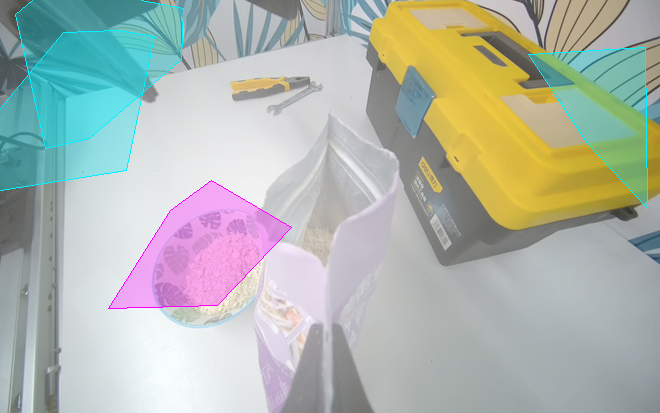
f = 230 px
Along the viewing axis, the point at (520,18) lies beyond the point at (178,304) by 144 mm.
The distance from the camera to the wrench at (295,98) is 505 mm.
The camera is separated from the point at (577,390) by 248 mm.
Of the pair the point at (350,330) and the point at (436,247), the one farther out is the point at (436,247).
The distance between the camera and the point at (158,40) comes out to 549 mm.
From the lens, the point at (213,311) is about 243 mm away.
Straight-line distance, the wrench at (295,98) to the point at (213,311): 416 mm.
